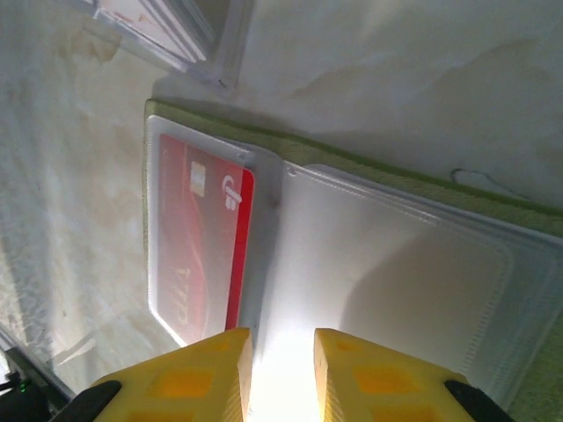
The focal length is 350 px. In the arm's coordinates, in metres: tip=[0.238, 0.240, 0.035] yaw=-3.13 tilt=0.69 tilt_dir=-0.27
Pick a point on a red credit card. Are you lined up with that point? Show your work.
Red credit card: at (206, 191)
Going straight down, the gripper lands at: (326, 311)
Offset right in the picture ≈ -0.041 m
Offset up in the picture ≈ 0.035 m
Picture right, in the arm's axes = (cos(yaw), sin(yaw)) = (cos(-3.13), sin(-3.13)) = (-1.000, -0.012)
Picture up, in the arm's axes = (-sin(yaw), cos(yaw)) = (0.012, -1.000)
Move = offset right · picture right + offset up · picture up = -0.041 · (-1.000, -0.012) + 0.035 · (0.012, -1.000) = (0.041, -0.035) m
Target = tip + move = (0.238, 0.240) + (0.041, -0.035) = (0.279, 0.205) m
Length of the move = √(0.041² + (-0.035)²) = 0.054 m
Lined up (within 0.02 m)? 0.054 ≥ 0.02, so no
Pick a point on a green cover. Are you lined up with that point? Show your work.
Green cover: at (538, 402)
Going straight down, the gripper lands at: (326, 311)
Offset right in the picture ≈ 0.056 m
Offset up in the picture ≈ -0.004 m
Picture right, in the arm's axes = (cos(yaw), sin(yaw)) = (cos(-3.13), sin(-3.13)) = (-1.000, -0.012)
Picture up, in the arm's axes = (-sin(yaw), cos(yaw)) = (0.012, -1.000)
Move = offset right · picture right + offset up · picture up = 0.056 · (-1.000, -0.012) + (-0.004) · (0.012, -1.000) = (-0.056, 0.003) m
Target = tip + move = (0.238, 0.240) + (-0.056, 0.003) = (0.182, 0.243) m
Length of the move = √((-0.056)² + 0.003²) = 0.056 m
Lined up (within 0.02 m)? 0.056 ≥ 0.02, so no
